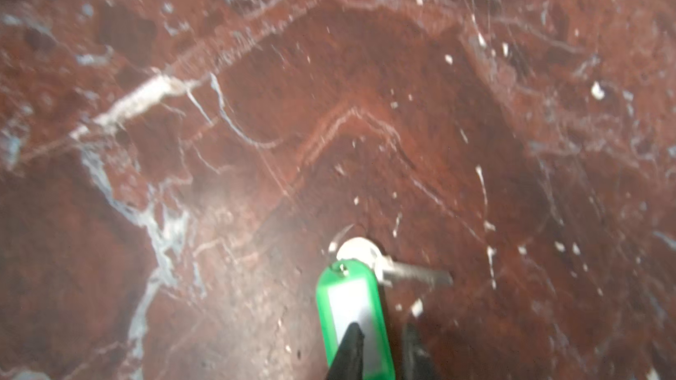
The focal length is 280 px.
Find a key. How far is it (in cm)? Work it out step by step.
Position in the image: (359, 248)
Opposite edges: (339, 247), (433, 286)
Span in pixels = sqrt((433 - 339)^2 + (286 - 247)^2) = 102 px
True span ≈ 3.8 cm
Depth = focal length * true span / span in pixels = 280 * 3.8 / 102 = 10.4 cm
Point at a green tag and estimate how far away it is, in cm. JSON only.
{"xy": [348, 295], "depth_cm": 9.9}
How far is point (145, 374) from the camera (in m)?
0.10
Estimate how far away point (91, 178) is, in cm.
11.4
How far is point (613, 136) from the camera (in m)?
0.12
